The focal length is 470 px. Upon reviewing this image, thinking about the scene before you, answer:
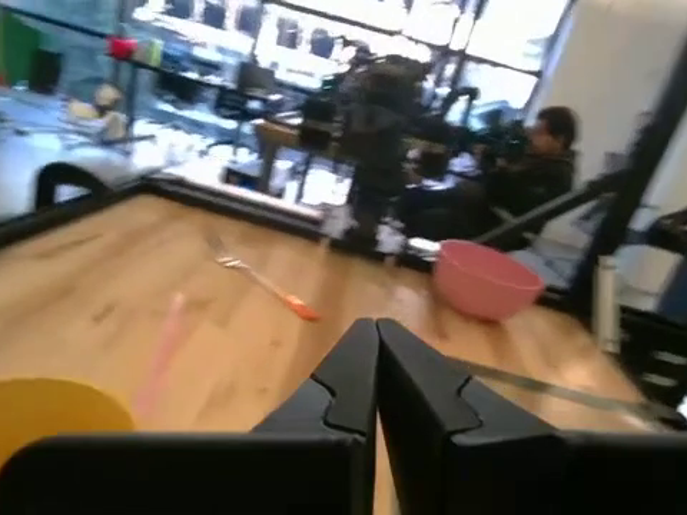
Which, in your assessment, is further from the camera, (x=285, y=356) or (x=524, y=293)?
(x=524, y=293)

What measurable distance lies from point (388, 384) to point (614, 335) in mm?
705

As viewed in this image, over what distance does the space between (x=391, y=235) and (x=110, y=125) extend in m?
4.191

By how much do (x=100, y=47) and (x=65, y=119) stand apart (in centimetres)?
76.0

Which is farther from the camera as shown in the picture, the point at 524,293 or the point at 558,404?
the point at 524,293

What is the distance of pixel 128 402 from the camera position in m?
0.327

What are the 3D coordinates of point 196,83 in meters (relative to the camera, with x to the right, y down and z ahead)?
(-1.325, -1.569, 4.156)

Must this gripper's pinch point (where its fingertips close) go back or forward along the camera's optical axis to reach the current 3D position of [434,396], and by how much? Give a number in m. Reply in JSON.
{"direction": "back", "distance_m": 0.041}

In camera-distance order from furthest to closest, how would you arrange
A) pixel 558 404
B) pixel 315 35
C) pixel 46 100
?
pixel 46 100 → pixel 315 35 → pixel 558 404

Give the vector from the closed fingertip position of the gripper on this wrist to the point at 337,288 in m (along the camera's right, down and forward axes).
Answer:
(-0.017, 0.021, 0.505)

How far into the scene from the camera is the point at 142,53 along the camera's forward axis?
4.112m

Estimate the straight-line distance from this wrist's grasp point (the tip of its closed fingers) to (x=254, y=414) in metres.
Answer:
0.274

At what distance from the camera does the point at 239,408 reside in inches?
13.90

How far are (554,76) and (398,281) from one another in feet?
12.071

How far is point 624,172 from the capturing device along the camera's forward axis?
681 millimetres

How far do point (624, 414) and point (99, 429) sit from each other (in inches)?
20.58

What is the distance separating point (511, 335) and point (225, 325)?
14.96 inches

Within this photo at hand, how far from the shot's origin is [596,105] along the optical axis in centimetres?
368.8

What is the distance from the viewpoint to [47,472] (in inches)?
1.38

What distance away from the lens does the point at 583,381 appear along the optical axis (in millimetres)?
549

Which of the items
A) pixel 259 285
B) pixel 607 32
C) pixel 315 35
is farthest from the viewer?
pixel 315 35

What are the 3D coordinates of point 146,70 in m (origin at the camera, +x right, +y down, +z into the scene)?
(-1.800, -1.708, 4.194)

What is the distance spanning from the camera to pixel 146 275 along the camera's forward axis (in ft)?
1.660

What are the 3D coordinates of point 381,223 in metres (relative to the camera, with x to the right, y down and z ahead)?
(0.060, -0.054, 0.750)

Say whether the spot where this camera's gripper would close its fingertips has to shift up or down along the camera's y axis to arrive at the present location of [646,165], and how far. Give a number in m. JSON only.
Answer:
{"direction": "up", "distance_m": 0.154}

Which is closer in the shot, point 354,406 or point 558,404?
point 354,406

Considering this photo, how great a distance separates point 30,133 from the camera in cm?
396.7
